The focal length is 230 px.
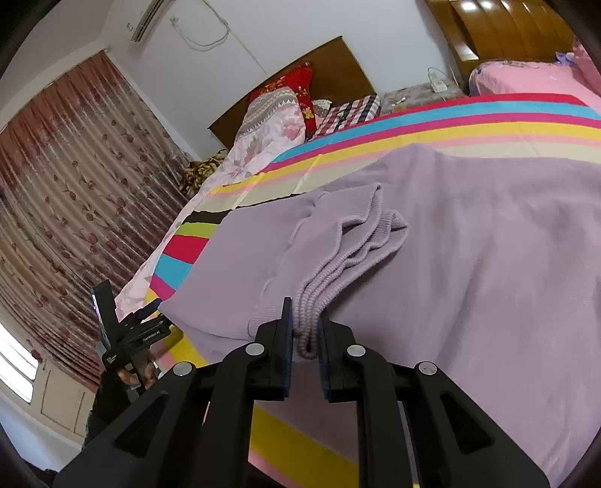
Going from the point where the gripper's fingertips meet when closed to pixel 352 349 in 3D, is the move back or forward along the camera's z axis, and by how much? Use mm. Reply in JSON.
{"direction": "back", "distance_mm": 50}

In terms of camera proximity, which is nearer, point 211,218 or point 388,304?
point 388,304

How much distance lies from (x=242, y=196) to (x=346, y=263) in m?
0.416

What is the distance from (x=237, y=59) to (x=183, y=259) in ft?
5.680

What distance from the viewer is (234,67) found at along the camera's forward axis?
1.364 m

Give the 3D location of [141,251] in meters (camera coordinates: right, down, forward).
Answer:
(-1.461, 0.025, 1.745)

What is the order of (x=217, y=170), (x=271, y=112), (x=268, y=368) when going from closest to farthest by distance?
(x=268, y=368), (x=271, y=112), (x=217, y=170)

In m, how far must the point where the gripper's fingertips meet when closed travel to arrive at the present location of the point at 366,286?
0.063

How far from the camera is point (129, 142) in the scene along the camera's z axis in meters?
1.650

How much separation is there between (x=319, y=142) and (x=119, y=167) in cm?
213.5

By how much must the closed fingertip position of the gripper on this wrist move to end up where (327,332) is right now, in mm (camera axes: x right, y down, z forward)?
(10, -1, -35)

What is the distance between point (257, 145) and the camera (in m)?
1.288

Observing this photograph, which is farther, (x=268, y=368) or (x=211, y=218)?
(x=211, y=218)

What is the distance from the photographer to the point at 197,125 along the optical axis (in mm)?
1975

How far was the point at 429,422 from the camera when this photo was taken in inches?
1.79

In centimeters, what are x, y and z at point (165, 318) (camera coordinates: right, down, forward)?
(-17.6, 9.0, 25.2)

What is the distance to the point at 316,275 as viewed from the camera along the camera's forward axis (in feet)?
0.480

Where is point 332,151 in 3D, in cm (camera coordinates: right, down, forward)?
(5.9, -18.8, 41.7)

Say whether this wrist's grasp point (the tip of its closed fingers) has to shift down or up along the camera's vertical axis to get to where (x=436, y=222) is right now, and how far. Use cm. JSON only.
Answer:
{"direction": "up", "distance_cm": 5.9}

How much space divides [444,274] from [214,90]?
220.6 centimetres

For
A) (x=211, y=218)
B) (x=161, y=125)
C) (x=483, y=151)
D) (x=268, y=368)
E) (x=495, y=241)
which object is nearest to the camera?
(x=268, y=368)

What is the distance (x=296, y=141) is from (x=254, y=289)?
1031 millimetres

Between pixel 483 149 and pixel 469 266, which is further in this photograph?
pixel 483 149

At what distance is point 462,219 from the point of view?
0.524 ft

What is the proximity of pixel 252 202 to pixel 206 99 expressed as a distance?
194.4cm

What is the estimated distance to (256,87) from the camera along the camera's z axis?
148.5 cm

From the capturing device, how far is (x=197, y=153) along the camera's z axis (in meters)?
2.311
